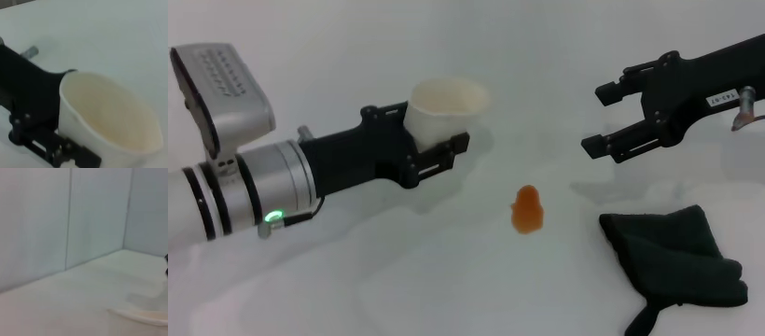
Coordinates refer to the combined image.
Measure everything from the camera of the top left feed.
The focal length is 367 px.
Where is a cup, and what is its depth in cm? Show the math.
Pixel: (111, 122)
Opposite edges: (59, 127), (160, 127)
Apparent size = 160 - 59 = 101 px
Real size ~ 8.6 cm
Distance from the camera = focal length * real size / apparent size = 367 * 8.6 / 101 = 31.2 cm
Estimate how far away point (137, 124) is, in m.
0.321
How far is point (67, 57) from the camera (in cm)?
59.4
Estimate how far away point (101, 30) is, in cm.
65.1
